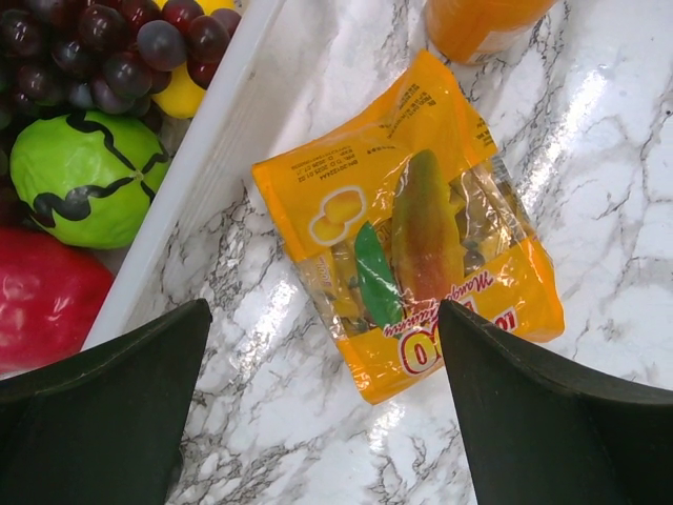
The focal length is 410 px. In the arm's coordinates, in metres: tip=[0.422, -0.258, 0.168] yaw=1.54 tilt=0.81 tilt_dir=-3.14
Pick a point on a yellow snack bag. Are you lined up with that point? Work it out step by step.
Yellow snack bag: at (398, 215)
Spot straight below the gripper: (332, 283)
Offset right in the picture ≈ 0.034 m
Offset up in the picture ≈ 0.037 m
Picture right, in the arm's axes = (cos(yaw), sin(yaw)) = (cos(1.54), sin(1.54)) = (0.031, 1.000)
Picture up, in the arm's axes = (-sin(yaw), cos(yaw)) = (-1.000, 0.031)
Move = offset right × picture right + offset up × picture up = 0.034 × (0.031, 1.000) + 0.037 × (-1.000, 0.031) = (-0.036, 0.035) m
New position = tip + move = (0.422, -0.258) + (-0.036, 0.035) = (0.386, -0.223) m
Distance to move = √((-0.036)² + 0.035²) = 0.050 m
Lined up (within 0.02 m)? 0.050 ≥ 0.02, so no
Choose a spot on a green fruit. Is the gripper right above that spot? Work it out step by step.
Green fruit: at (87, 170)
Spot straight below the gripper: (332, 283)
Offset right in the picture ≈ -0.122 m
Offset up in the picture ≈ 0.059 m
Picture right, in the arm's axes = (cos(yaw), sin(yaw)) = (cos(1.54), sin(1.54)) = (0.031, 1.000)
Picture up, in the arm's axes = (-sin(yaw), cos(yaw)) = (-1.000, 0.031)
Move = offset right × picture right + offset up × picture up = -0.122 × (0.031, 1.000) + 0.059 × (-1.000, 0.031) = (-0.063, -0.120) m
New position = tip + move = (0.422, -0.258) + (-0.063, -0.120) = (0.359, -0.378) m
Distance to move = √((-0.063)² + (-0.120)²) = 0.136 m
Lined up (within 0.02 m)? 0.136 ≥ 0.02, so no
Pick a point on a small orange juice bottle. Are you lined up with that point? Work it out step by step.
Small orange juice bottle: at (470, 31)
Spot straight below the gripper: (332, 283)
Offset right in the picture ≈ 0.076 m
Offset up in the picture ≈ 0.138 m
Picture right, in the arm's axes = (cos(yaw), sin(yaw)) = (cos(1.54), sin(1.54)) = (0.031, 1.000)
Picture up, in the arm's axes = (-sin(yaw), cos(yaw)) = (-1.000, 0.031)
Move = offset right × picture right + offset up × picture up = 0.076 × (0.031, 1.000) + 0.138 × (-1.000, 0.031) = (-0.136, 0.080) m
New position = tip + move = (0.422, -0.258) + (-0.136, 0.080) = (0.286, -0.178) m
Distance to move = √((-0.136)² + 0.080²) = 0.158 m
Lined up (within 0.02 m)? 0.158 ≥ 0.02, so no
